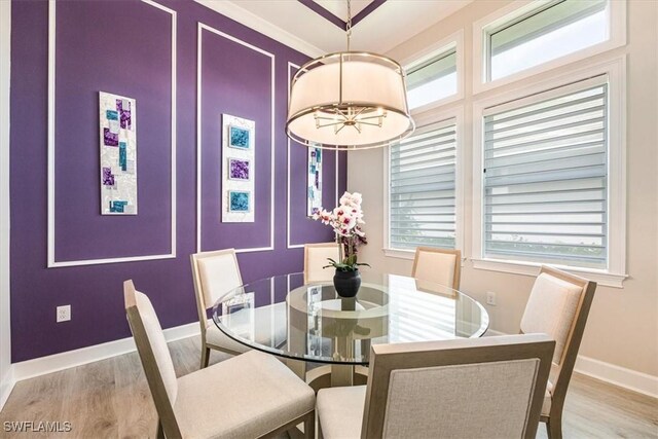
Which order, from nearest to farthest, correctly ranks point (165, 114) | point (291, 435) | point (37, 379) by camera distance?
point (291, 435), point (37, 379), point (165, 114)

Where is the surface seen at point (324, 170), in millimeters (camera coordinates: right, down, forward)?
(-64, -678, 4023)

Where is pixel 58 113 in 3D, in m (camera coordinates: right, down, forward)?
(-1.98, -0.77, 2.13)

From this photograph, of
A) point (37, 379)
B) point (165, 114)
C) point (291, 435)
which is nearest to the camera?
point (291, 435)

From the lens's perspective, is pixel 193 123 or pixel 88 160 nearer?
pixel 88 160

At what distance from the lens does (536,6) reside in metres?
2.52

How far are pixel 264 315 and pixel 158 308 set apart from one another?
5.25 ft

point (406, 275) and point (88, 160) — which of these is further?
point (406, 275)

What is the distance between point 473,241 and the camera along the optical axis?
2.87 metres

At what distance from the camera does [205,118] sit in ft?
9.45

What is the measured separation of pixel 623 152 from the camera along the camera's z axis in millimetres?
2021

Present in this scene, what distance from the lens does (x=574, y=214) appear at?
90.0 inches

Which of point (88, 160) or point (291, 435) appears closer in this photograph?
point (291, 435)

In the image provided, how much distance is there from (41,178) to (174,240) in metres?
1.00

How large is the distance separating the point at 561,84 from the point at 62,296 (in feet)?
13.7

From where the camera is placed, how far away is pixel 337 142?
6.83 ft

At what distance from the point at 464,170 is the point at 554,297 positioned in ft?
6.18

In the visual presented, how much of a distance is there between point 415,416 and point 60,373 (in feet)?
8.72

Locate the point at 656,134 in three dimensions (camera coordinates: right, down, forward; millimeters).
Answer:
(2117, -552, 1893)

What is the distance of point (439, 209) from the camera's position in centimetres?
324

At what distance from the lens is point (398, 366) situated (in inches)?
24.4

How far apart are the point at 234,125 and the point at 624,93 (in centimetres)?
320

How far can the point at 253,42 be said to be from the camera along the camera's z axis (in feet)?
10.5
